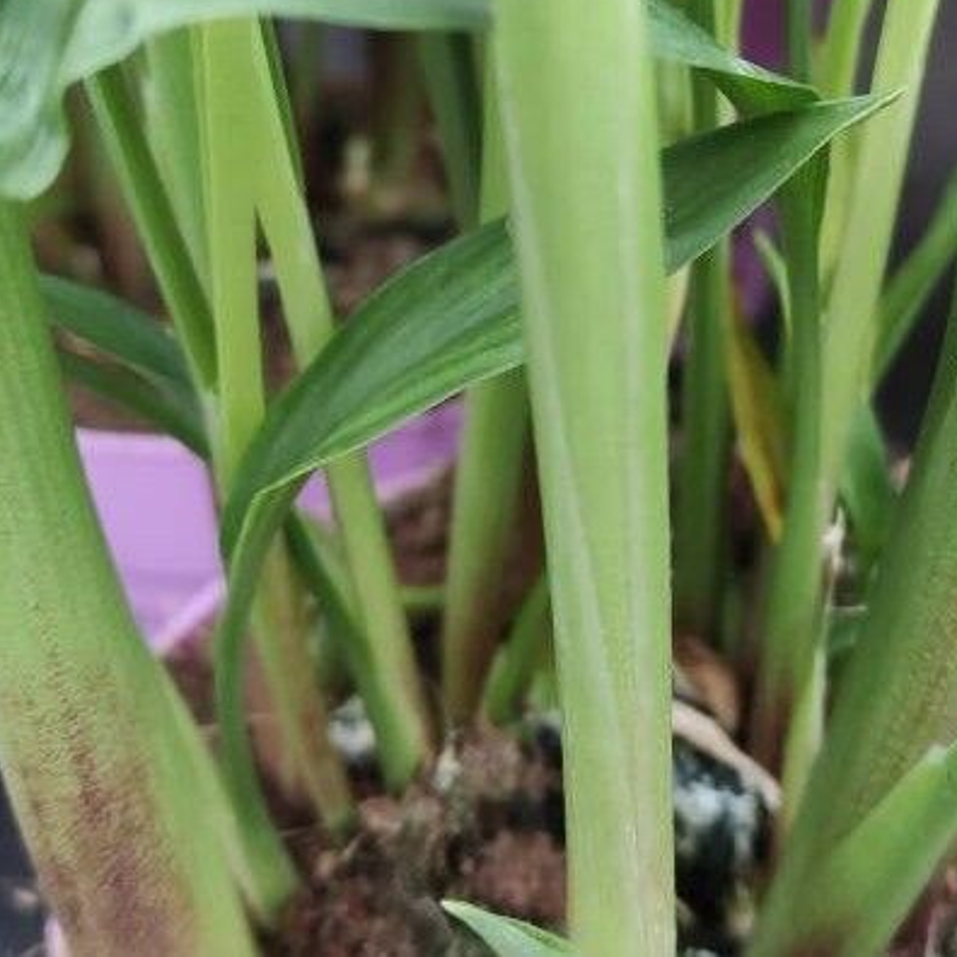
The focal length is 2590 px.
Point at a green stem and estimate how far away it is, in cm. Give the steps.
Location: (245, 414)
Edges: (209, 30), (325, 820)
Size in the image = √((325 − 209)² + (820 − 30)²) = 798 px
Real size ≈ 13.2 cm
Distance from the camera = focal length × real size ÷ size in the image = 2590 × 13.2 ÷ 798 = 42.8 cm
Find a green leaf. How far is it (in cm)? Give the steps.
Location: (462, 351)
Edges: (225, 544), (883, 100)
Size in the image = √((883 − 225)² + (544 − 100)²) = 794 px
Real size ≈ 11.8 cm
Distance from the camera = focal length × real size ÷ size in the image = 2590 × 11.8 ÷ 794 = 38.5 cm
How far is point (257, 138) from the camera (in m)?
0.401
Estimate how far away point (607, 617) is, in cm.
36.1
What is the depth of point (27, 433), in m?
0.378
